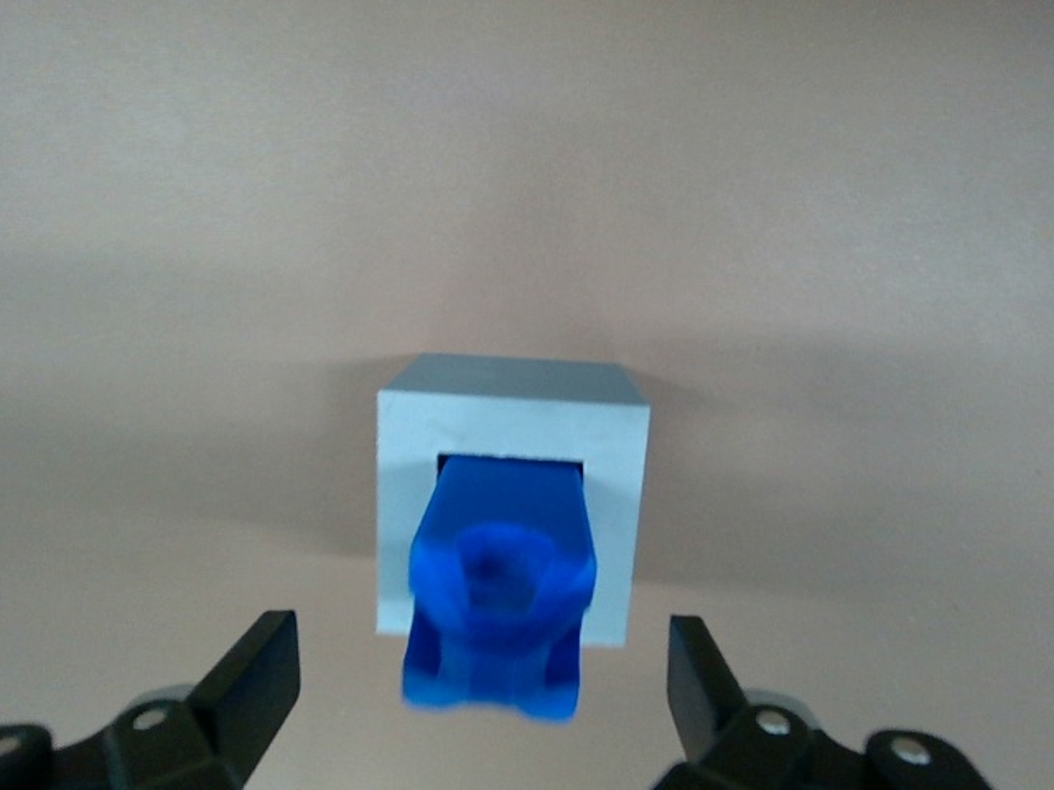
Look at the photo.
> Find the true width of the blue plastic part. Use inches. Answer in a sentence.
From the image, the width of the blue plastic part is estimated at 1.8 inches.
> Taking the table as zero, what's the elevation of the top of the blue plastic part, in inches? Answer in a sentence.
Measured up from the table, the highest point of the blue plastic part is at 5.6 inches.
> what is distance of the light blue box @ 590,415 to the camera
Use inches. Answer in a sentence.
Relative to the camera, the light blue box @ 590,415 sits at a depth of 8.3 inches.
